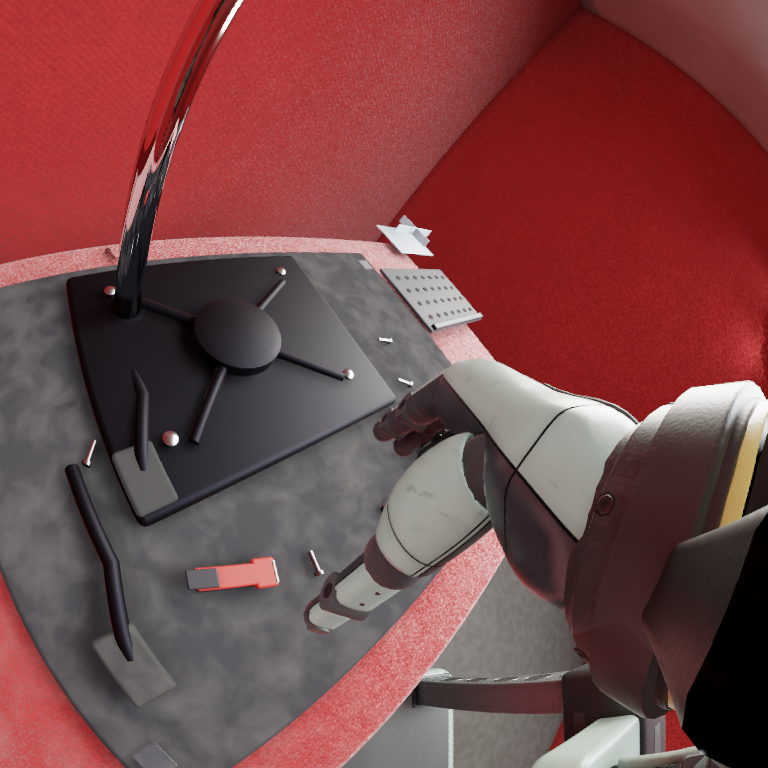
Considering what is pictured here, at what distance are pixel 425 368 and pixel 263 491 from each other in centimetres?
48.6

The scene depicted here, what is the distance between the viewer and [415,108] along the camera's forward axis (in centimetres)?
152.9

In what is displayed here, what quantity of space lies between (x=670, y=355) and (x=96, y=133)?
113.59 inches

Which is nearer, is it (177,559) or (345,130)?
(177,559)

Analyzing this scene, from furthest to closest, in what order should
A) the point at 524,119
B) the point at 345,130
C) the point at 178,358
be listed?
the point at 524,119
the point at 345,130
the point at 178,358

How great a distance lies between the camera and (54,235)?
2.848 ft

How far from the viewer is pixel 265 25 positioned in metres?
0.73

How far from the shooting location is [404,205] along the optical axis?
235.0 centimetres

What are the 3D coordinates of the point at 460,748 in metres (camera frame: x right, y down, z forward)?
(0.304, 1.451, 0.825)

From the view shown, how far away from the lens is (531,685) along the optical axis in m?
0.50

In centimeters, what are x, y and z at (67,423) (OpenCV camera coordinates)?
(-38.2, 4.8, 29.9)

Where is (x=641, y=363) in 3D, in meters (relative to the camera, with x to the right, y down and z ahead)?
(1.520, -0.121, 1.680)

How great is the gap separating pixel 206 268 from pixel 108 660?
596mm

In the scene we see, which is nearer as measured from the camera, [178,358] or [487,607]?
[178,358]

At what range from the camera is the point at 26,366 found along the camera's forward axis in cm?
28.7

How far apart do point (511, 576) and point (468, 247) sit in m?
2.01

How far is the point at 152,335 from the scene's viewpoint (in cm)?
41.7

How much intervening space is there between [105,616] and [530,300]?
2292mm

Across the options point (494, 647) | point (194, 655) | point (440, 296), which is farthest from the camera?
point (494, 647)

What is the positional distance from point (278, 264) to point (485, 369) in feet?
2.16

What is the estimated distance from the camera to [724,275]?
4.009 ft

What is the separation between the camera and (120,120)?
72.5 cm
